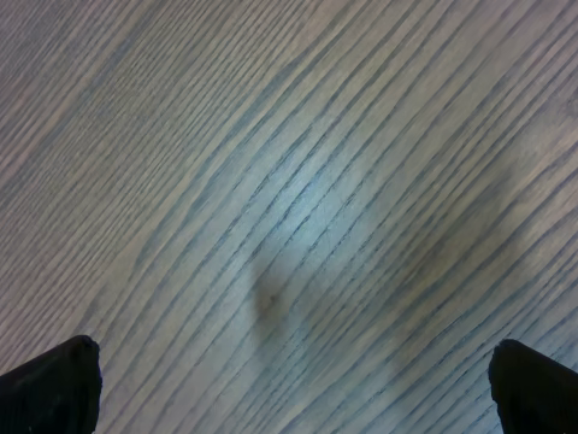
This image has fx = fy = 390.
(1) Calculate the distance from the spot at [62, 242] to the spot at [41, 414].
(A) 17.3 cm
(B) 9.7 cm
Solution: (A)
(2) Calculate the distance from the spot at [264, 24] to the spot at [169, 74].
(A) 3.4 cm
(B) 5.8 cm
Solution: (B)
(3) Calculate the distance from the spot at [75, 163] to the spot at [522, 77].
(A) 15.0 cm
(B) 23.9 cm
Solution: (B)
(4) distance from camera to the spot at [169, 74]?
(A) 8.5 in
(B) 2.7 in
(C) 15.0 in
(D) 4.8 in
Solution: (A)
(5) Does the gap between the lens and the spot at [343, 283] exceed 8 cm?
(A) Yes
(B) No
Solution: (A)
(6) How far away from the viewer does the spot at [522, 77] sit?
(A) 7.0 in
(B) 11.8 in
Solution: (A)
